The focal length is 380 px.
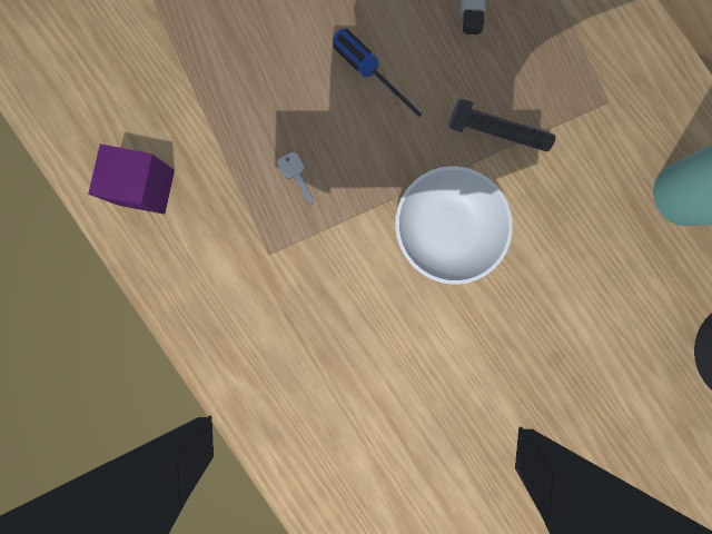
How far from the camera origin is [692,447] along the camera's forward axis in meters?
0.337

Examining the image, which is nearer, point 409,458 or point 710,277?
point 409,458

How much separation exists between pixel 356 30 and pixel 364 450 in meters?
0.371

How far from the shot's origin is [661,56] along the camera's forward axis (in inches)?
13.98

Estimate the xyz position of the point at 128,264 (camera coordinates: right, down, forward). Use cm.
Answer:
(-19.4, -0.2, 32.0)

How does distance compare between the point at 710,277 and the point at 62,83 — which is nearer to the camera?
the point at 62,83

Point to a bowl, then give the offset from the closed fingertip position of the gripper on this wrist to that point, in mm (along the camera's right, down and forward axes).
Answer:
(454, 225), offset (85, -83, 231)

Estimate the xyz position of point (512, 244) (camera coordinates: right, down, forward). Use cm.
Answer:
(14.1, -2.1, 33.8)

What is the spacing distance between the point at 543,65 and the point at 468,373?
0.289 meters

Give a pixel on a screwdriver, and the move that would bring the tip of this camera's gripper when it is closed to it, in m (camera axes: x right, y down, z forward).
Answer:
(363, 60), offset (0.004, -0.221, 0.220)

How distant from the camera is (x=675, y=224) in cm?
34.6

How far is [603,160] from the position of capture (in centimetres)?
34.7

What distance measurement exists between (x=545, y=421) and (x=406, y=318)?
15.3 centimetres

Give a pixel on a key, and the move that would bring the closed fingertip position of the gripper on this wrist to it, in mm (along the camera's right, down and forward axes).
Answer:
[294, 172], offset (-55, -127, 227)

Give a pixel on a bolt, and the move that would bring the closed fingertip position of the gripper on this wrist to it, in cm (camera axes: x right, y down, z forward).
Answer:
[498, 127], offset (12.0, -16.5, 22.1)

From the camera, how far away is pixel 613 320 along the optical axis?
34.0cm

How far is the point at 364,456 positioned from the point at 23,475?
119.2 cm

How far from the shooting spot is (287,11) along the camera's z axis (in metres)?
0.336

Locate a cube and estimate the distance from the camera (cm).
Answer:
(131, 179), 28.5 cm

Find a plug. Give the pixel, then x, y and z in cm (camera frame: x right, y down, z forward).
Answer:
[473, 16], at (10.4, -22.2, 33.3)

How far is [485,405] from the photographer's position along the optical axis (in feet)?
1.082

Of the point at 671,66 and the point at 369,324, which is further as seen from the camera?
the point at 671,66

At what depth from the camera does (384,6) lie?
1.117ft
